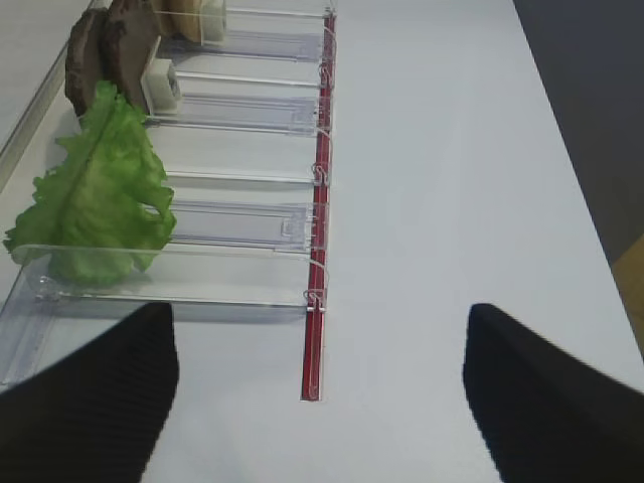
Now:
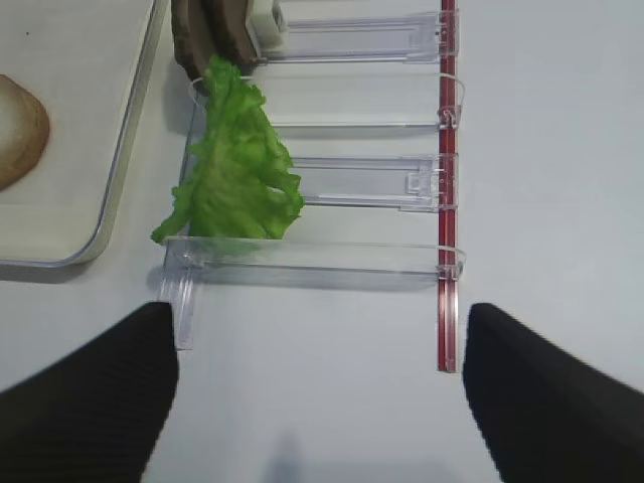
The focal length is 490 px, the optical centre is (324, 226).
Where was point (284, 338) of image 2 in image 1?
hidden
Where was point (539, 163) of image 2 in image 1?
[399, 217]
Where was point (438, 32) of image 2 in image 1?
[316, 112]
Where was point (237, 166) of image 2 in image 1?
[111, 183]
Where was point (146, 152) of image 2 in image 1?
[19, 190]
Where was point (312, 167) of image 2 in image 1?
[194, 211]
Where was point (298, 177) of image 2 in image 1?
[171, 192]
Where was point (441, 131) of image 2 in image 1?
[315, 187]
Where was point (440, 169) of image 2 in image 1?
[313, 216]
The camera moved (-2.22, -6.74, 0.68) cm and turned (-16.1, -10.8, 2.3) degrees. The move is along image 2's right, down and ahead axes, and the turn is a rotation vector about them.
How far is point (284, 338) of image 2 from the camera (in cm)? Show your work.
In image 1: hidden, so can't triangulate
Estimated depth: about 30.5 cm
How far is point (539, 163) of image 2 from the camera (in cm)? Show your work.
In image 1: (399, 217)
Lens distortion: small
Corrected for the turn = (399, 217) rotated by (16.1, 10.8, -2.3) degrees = (501, 65)
Shift in y = 65 - 163 = -98 px
Pixels from centre = 65 - 226 = -161 px
Depth = (focal length * move down - pixels from centre * move ahead) / shift = (490 * (-6.74) - (-161) * 0.68) / (-98) = (-3302.6 - (-109.48)) / (-98) = -3193.12 / (-98) = 32.6 cm
